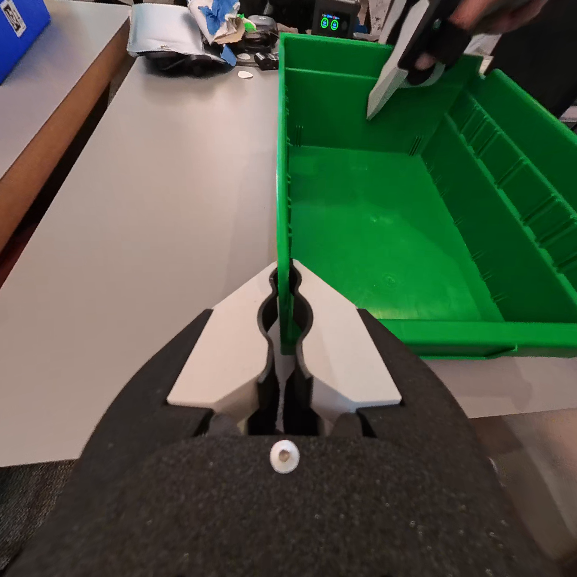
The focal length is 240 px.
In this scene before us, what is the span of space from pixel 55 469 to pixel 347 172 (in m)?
0.949

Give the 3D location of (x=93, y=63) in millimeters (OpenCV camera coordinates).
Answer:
(-281, -324, 349)

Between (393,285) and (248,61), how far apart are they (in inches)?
20.06

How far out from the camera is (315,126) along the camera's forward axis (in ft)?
0.979

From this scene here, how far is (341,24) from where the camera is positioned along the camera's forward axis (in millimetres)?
429

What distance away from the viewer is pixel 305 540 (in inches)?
1.56

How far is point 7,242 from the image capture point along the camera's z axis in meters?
0.220

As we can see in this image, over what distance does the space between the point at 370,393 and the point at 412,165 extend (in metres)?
0.338

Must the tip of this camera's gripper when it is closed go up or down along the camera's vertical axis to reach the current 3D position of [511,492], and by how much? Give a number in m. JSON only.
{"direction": "down", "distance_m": 0.170}

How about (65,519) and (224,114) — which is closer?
(65,519)

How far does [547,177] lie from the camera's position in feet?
0.607

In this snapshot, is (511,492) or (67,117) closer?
(511,492)

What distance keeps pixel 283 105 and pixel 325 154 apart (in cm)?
15.3

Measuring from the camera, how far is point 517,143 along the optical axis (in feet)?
0.680

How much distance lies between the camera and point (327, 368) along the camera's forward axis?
73 millimetres

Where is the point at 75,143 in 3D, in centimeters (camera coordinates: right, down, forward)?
(-27.8, -18.9, 31.7)

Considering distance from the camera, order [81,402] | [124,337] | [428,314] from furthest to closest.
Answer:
[428,314] → [124,337] → [81,402]

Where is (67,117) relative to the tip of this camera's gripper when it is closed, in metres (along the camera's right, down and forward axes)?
(-0.268, -0.192, 0.141)

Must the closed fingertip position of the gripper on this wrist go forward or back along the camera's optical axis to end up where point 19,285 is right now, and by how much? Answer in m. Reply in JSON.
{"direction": "forward", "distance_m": 0.035}

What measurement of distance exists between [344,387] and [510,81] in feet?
1.042

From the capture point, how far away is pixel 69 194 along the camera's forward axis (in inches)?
9.48

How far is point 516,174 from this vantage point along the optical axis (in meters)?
0.205

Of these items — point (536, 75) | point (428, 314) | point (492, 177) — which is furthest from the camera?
point (536, 75)

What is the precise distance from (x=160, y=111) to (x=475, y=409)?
0.480 meters

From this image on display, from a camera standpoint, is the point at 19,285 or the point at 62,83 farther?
the point at 62,83

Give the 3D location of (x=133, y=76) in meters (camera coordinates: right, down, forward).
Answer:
(-0.245, -0.335, 0.382)

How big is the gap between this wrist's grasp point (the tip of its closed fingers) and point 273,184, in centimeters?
16.4
